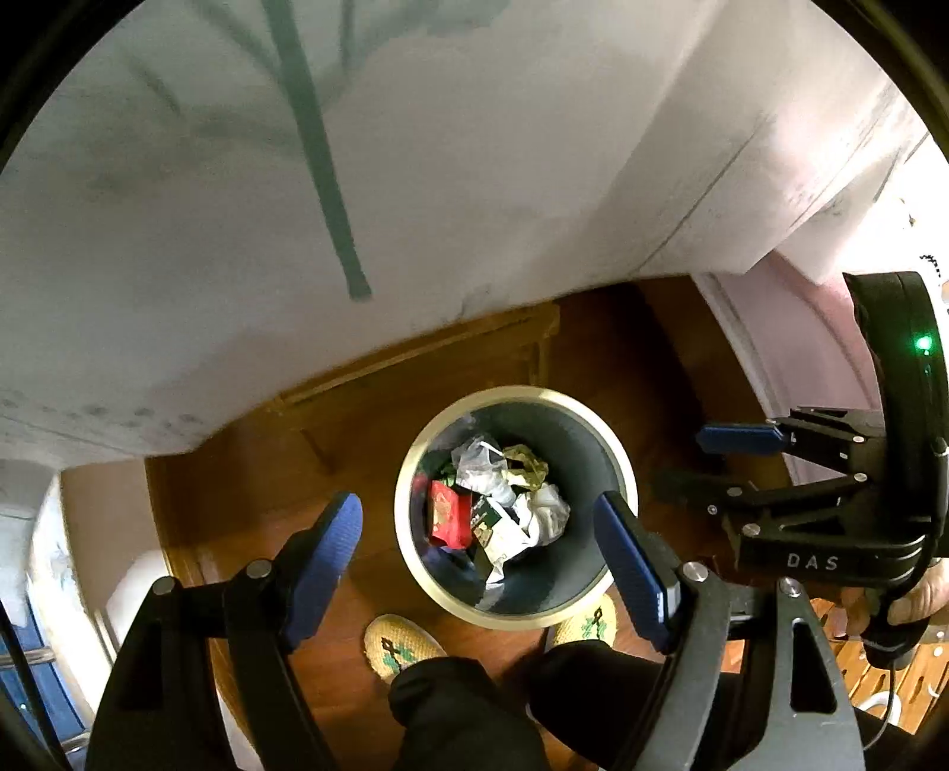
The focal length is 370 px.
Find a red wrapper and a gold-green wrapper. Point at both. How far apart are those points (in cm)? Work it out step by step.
Red wrapper: at (448, 513), depth ~ 44.4 cm
Gold-green wrapper: at (525, 466), depth ~ 48.1 cm
Difference in the image plane ~ 11.4 cm
Depth difference = 48.1 - 44.4 = 3.7 cm
Distance = sqrt(difference in the image plane**2 + depth difference**2) = sqrt(11.4**2 + 3.7**2) = 12.0 cm
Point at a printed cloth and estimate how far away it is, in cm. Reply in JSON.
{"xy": [416, 208], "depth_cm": 6.9}
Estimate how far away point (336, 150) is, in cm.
4.7
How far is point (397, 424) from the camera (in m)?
0.575
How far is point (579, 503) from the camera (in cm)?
43.4
